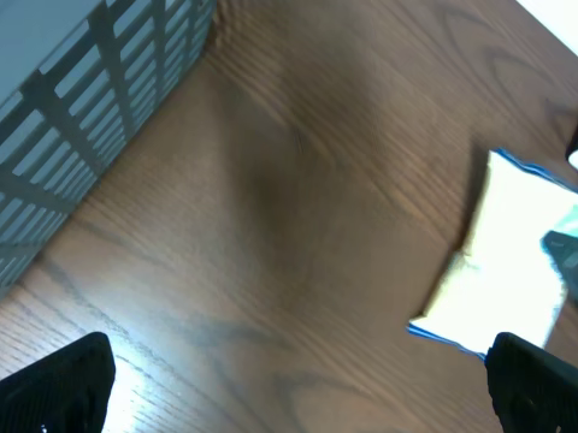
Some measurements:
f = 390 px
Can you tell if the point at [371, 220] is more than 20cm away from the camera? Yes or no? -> yes
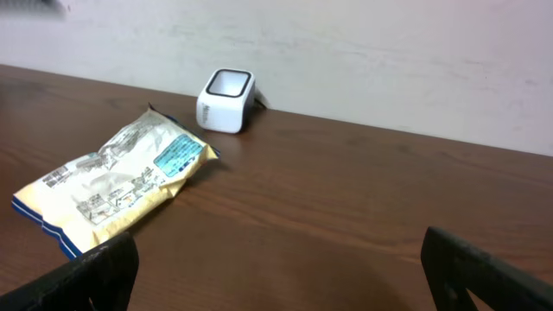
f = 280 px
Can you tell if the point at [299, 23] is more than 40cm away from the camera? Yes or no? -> yes
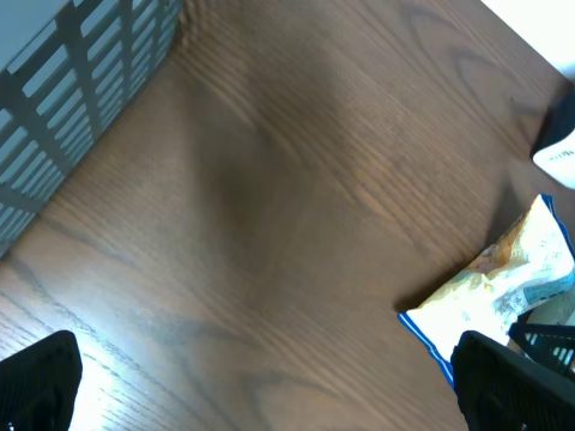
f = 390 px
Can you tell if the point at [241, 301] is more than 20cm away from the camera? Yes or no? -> yes
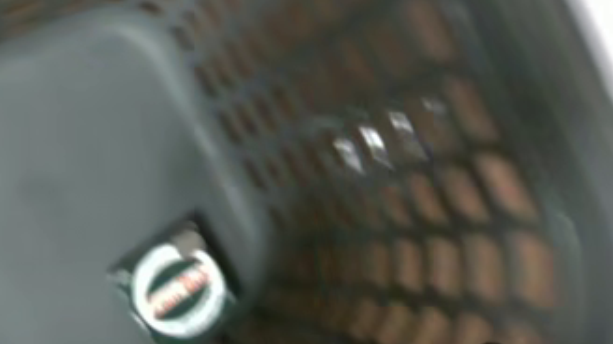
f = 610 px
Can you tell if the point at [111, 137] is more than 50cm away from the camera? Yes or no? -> no
